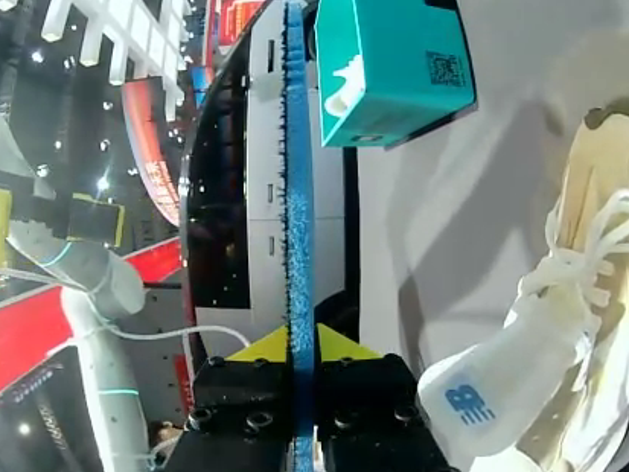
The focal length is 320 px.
How far does the surface at 165,35 lie from the point of view of this shot? I'd estimate 17.9 ft.
Out of the surface at 223,99 and the surface at 43,125, which one is the farther away? Looks like the surface at 43,125.
How far is the surface at 207,220 from me, looking through this camera? It's roughly 8.7 ft from the lens.
What distance is the surface at 47,334 from the camera at? 13.3 ft or so.
How far is the surface at 242,66 from where the picture was taken? It's 8.1 ft away.
